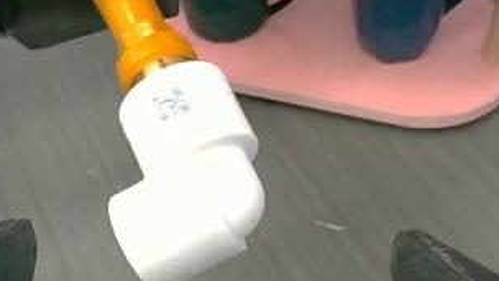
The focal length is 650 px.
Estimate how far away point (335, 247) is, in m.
0.509
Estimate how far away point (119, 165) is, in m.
0.587
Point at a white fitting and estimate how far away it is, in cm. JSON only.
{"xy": [183, 221], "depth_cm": 18.2}
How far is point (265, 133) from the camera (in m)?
0.586
